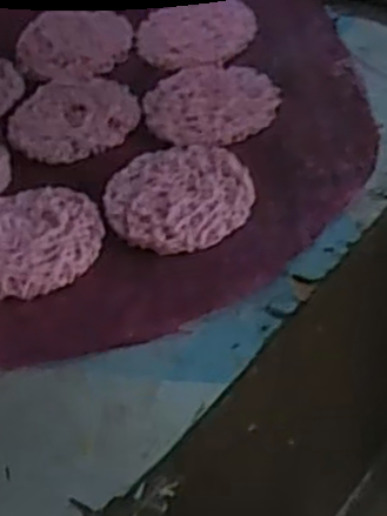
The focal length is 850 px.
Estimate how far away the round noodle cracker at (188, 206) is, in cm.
45.6
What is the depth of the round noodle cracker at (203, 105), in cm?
51.0
